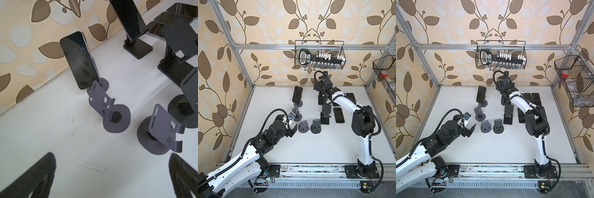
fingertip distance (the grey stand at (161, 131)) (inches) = 5.9
